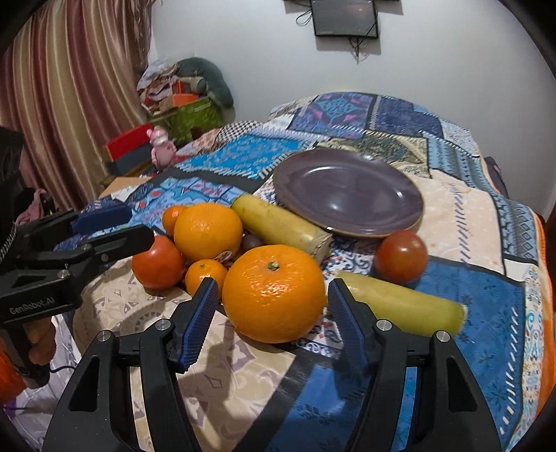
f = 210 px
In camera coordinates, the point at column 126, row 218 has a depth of 6 inches.
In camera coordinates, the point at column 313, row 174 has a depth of 11 inches.
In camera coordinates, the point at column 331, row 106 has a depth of 21 inches.
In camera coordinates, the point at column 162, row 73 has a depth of 52 inches.
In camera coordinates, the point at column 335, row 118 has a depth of 20 inches.
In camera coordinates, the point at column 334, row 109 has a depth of 21 inches.
